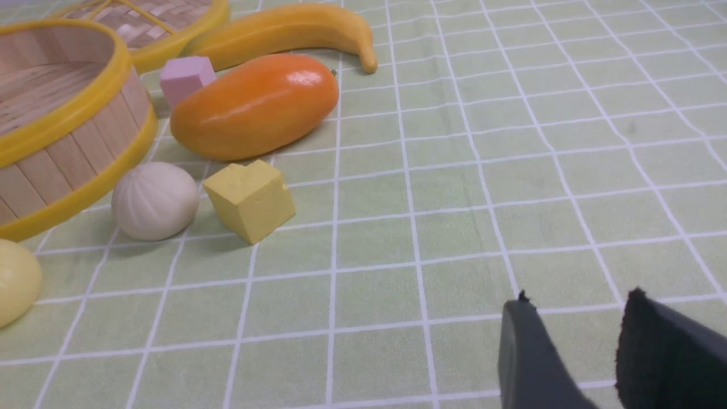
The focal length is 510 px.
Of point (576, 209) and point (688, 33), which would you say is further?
point (688, 33)

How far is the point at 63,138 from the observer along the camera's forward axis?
0.327 metres

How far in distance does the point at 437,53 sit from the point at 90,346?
34.6 centimetres

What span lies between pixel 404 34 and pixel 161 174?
27.9cm

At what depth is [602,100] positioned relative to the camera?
0.374 meters

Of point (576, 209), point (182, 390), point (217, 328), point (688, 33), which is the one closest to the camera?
point (182, 390)

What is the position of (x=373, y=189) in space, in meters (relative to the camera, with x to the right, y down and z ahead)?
(-0.001, -0.016, 0.334)

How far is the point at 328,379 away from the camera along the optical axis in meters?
0.241

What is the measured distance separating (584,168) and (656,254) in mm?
75

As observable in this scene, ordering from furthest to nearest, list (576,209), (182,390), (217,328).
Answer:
(576,209), (217,328), (182,390)

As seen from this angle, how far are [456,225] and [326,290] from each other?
0.086 metres

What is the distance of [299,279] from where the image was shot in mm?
287

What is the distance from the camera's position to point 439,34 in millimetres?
478

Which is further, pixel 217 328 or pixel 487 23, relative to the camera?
pixel 487 23

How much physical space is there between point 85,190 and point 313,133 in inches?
6.35

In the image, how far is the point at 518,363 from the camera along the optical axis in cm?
8.9

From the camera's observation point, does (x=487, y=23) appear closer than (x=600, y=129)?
No

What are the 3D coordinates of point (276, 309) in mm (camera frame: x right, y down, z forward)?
(-52, 51, 274)

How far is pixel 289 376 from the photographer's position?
24.4 centimetres

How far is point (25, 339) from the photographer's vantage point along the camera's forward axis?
28.0 cm

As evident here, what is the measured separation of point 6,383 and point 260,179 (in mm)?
165

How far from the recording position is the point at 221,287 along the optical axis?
0.290 meters

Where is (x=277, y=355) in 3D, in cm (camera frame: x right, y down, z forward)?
(-4.8, 7.0, 25.4)
